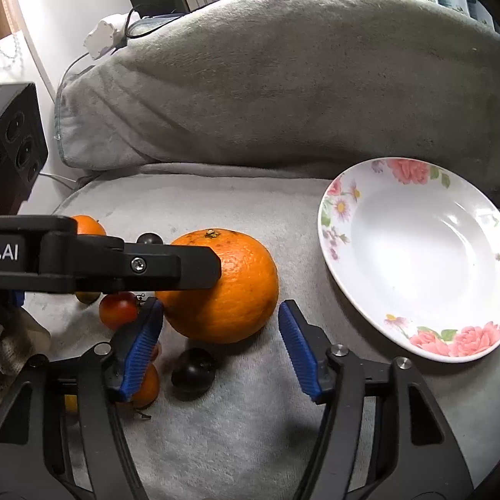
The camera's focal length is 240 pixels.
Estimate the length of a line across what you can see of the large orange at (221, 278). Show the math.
True size ≈ 6.0 cm
Opposite edges: (202, 340), (237, 232)
Apparent size = √((237 − 202)² + (340 − 232)²) = 114 px
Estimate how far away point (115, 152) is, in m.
0.328
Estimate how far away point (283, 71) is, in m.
0.151
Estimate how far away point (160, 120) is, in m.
0.250
